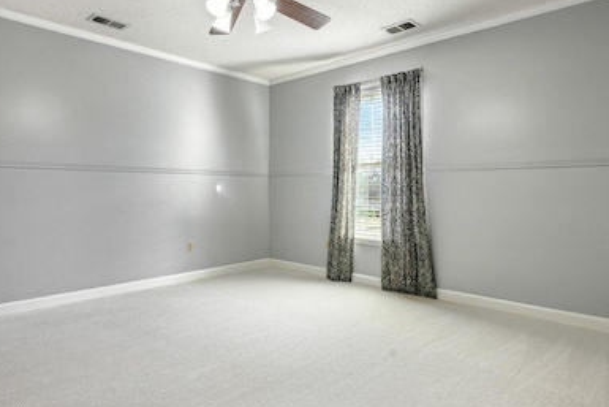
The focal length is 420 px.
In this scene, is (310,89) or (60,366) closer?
(60,366)

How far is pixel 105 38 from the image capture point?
423 cm

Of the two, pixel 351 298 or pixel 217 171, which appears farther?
pixel 217 171

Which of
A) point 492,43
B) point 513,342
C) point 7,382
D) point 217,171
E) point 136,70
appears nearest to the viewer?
point 7,382

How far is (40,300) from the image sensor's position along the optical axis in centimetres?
388

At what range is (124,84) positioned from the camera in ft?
14.5

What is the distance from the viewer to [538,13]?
3.52 meters

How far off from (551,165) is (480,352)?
168cm

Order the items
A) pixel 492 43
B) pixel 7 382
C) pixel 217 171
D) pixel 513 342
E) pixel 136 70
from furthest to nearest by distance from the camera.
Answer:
1. pixel 217 171
2. pixel 136 70
3. pixel 492 43
4. pixel 513 342
5. pixel 7 382

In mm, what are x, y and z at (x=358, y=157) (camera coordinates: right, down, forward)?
(632, -550, 4925)

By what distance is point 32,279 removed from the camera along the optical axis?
151 inches

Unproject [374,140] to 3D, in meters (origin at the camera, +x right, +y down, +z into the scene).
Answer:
(0.80, -0.74, 4.83)

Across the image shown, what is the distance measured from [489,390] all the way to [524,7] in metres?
3.06

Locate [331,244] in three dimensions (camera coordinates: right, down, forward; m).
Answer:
(0.32, 0.48, 5.04)

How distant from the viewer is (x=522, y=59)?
362 cm

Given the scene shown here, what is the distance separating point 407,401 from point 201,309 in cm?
218

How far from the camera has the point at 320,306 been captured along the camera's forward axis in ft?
13.0

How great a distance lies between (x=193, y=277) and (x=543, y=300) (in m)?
3.64

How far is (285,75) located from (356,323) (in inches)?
139

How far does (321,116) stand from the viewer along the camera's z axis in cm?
526

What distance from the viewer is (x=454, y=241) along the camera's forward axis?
4.08 meters

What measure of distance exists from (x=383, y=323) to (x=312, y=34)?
279cm

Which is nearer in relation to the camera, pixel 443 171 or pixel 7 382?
pixel 7 382
